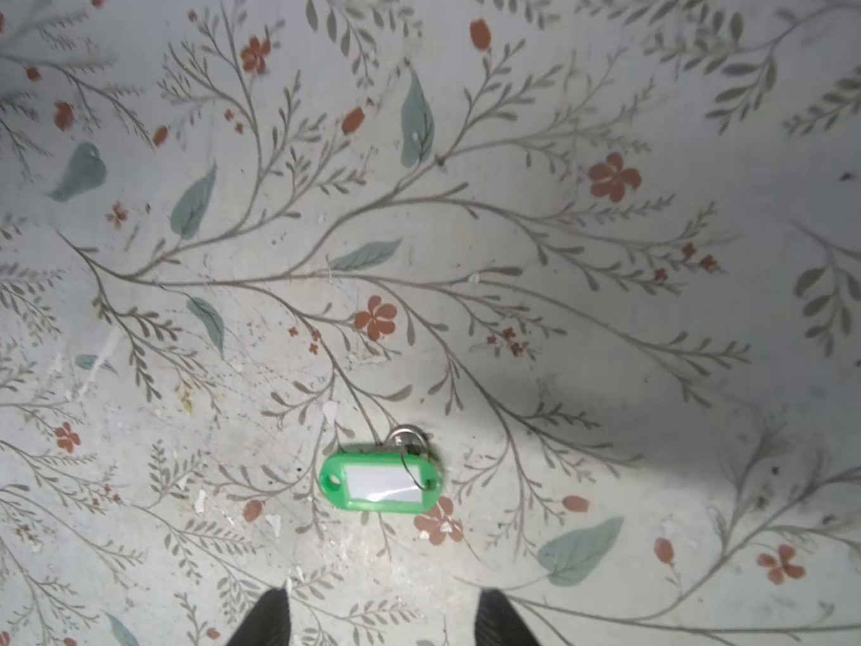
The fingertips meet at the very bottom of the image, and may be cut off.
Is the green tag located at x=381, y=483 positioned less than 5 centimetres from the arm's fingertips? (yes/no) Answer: No
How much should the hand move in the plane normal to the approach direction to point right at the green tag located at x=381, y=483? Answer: 0.1 centimetres to the right, 2.1 centimetres down
